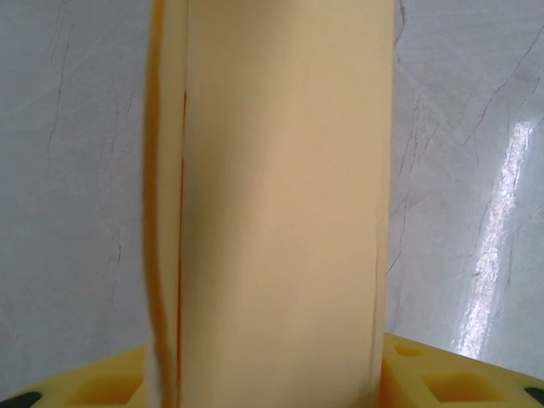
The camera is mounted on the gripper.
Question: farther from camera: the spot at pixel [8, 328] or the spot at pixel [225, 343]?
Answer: the spot at pixel [8, 328]

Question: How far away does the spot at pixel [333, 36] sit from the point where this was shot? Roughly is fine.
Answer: 7 cm

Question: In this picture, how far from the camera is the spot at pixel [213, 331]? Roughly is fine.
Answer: 6 cm

